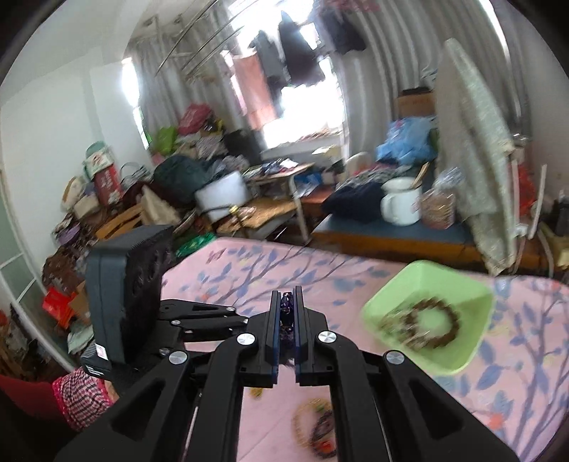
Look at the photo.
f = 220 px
Q1. How far from the camera would you say the point at (326, 408) is (cm)? Round it. Format: JSON
A1. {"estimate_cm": 21}

Q2. Need depth of the point at (349, 213) from the camera. Answer in cm. Round it. Format: JSON
A2. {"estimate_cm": 52}

Q3. distance camera the point at (314, 106)
Answer in cm. Round it. Format: JSON
A3. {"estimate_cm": 172}

Q4. I want to know how far the point at (228, 311) is from the camera. Answer in cm. Round it. Format: JSON
A4. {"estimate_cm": 18}

